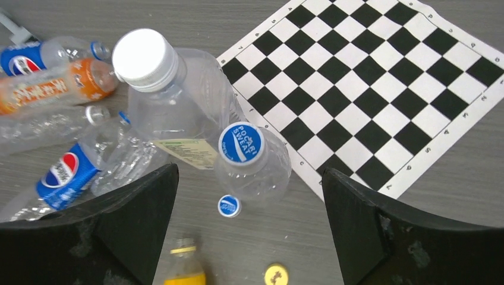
Q1. Claim one: the upright slim bottle at pixel (x=268, y=173) sits left of the squarish bottle at pixel (x=179, y=113). Claim two: the upright slim bottle at pixel (x=268, y=173) sits right of the squarish bottle at pixel (x=179, y=113). Which claim is false, the first claim or the second claim? Return JSON.
A1. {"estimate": "the first claim"}

Q2. Asked to hand over the left-hand one of the two as seen in the picture, which would you give, the white cap at pixel (x=144, y=59) or the upright slim bottle at pixel (x=268, y=173)? Return JSON.
A2. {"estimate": "the white cap"}

Q3. If you read the image row by row starting at the top edge, which of the white cap at pixel (x=144, y=59) or the upright slim bottle at pixel (x=268, y=173) comes up first? Return JSON.
A3. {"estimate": "the white cap"}

Q4. In the picture, is moving to the white cap at pixel (x=144, y=59) from the centre a move away from or towards the left edge? Return JSON.
A4. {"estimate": "towards"}

Q5. If objects were handed over in order from the top of the image to the bottom, which of the blue-and-white cap at pixel (x=241, y=143) or the white cap at pixel (x=144, y=59) would be handed over last? Return JSON.
A5. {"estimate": "the blue-and-white cap"}

